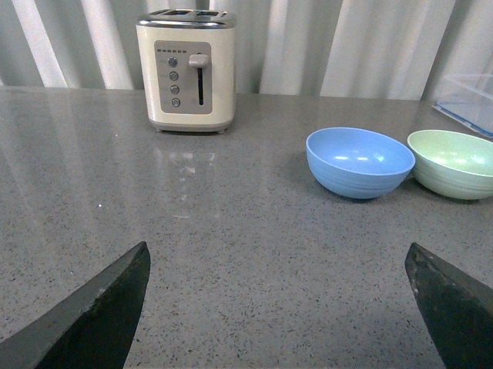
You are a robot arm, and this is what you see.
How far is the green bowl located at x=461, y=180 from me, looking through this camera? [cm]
35.7 cm.
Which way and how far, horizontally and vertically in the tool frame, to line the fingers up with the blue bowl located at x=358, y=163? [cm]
Right: 15.3 cm / down: 11.9 cm.
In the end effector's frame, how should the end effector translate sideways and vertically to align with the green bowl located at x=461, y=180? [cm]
Right: 24.3 cm / down: 10.0 cm.
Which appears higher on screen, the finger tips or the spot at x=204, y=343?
The finger tips.
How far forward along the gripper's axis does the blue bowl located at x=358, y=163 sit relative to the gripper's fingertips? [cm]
32.2 cm.
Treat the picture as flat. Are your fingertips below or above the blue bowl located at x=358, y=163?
Below.
